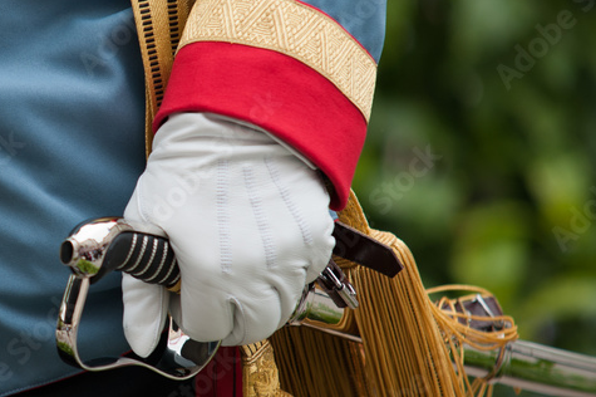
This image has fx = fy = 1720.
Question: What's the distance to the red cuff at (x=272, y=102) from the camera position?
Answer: Approx. 39.2 in

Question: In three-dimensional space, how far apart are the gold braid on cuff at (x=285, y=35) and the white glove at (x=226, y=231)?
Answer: Approx. 4.8 in

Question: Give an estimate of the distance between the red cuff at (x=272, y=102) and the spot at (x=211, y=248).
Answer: Approx. 3.7 in

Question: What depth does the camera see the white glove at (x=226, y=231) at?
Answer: Approx. 38.6 in

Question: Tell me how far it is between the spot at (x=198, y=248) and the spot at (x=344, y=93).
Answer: Approx. 5.3 in

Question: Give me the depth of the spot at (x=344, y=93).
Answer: Approx. 40.2 in

